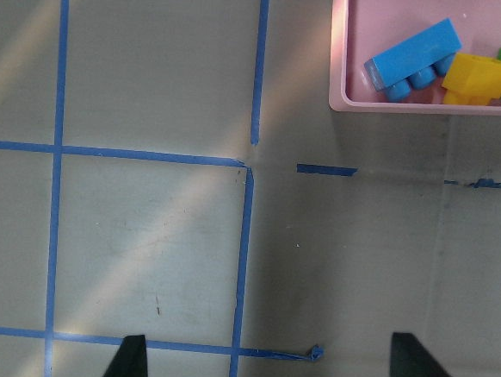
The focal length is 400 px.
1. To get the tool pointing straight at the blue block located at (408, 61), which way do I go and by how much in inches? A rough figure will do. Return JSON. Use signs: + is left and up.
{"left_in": -7, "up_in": 7}
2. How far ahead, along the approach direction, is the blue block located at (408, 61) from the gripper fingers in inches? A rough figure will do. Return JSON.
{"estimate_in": 12}
